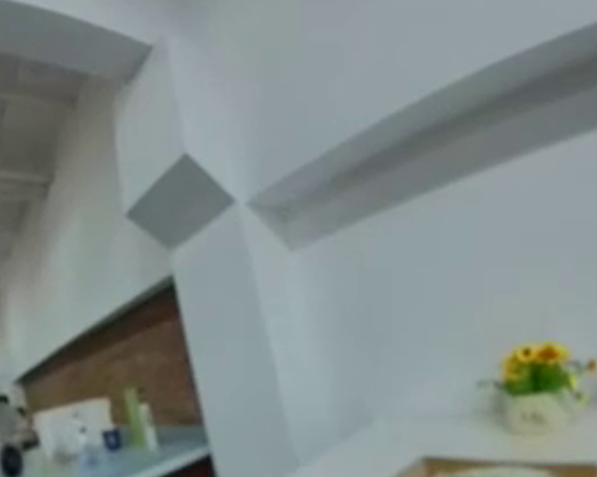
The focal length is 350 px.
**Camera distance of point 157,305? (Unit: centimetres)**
Roughly 161.3 centimetres from the viewpoint.

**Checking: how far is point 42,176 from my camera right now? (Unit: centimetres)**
254.7 centimetres from the camera.

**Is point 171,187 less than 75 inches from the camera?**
yes

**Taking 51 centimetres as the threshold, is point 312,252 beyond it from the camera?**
yes

